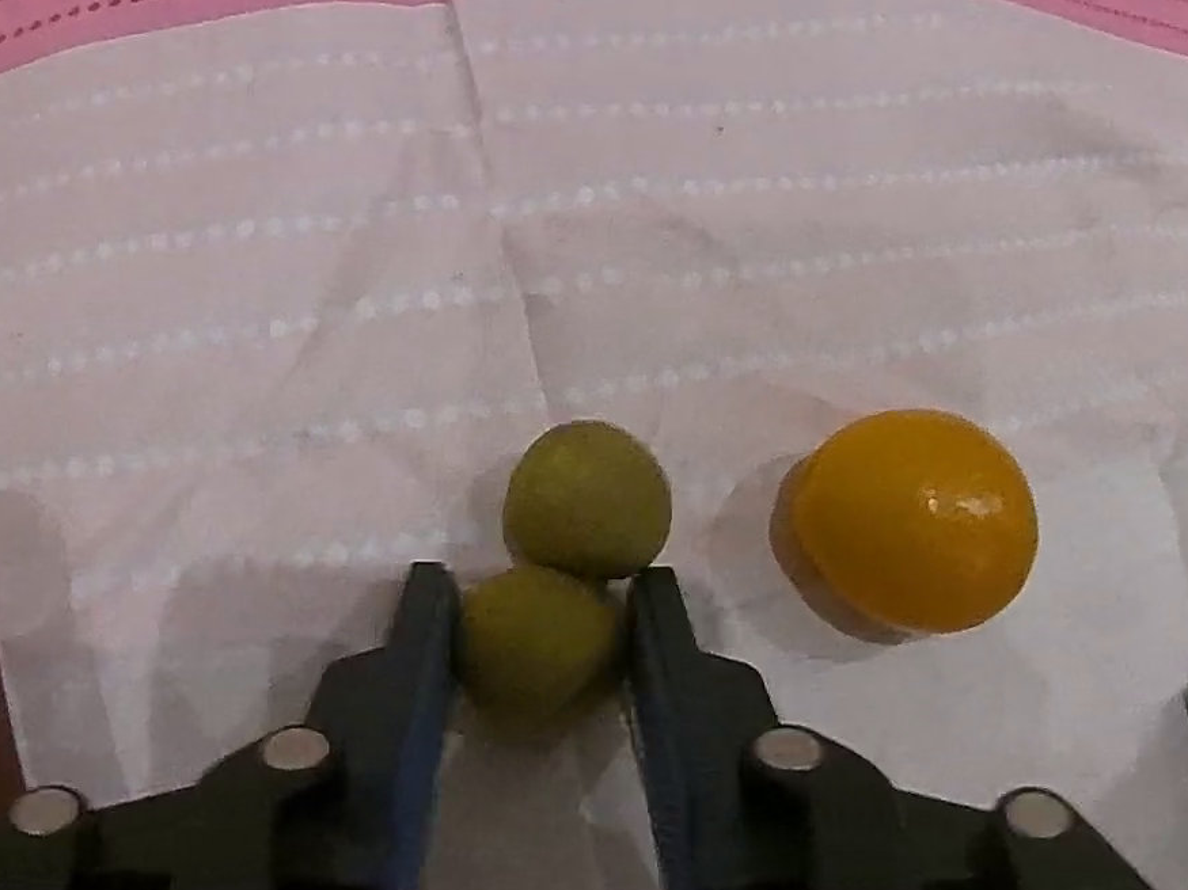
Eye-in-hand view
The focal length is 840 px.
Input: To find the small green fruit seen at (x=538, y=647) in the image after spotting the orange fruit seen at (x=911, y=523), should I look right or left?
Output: left
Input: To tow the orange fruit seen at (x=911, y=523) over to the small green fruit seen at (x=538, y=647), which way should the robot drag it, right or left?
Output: left
